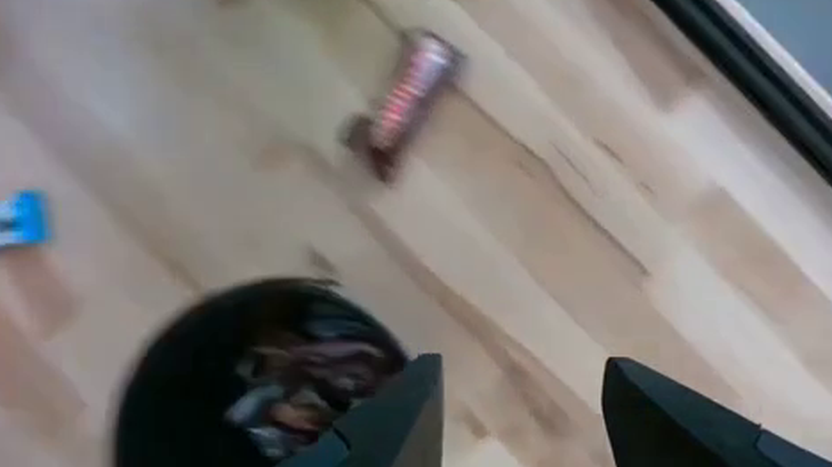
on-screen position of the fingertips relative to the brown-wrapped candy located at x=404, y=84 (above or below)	below
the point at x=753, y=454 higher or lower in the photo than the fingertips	lower
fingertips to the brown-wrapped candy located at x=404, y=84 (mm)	290
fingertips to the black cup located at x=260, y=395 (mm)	279
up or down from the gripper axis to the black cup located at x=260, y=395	down
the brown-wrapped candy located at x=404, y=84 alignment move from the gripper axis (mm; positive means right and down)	(-61, -48)
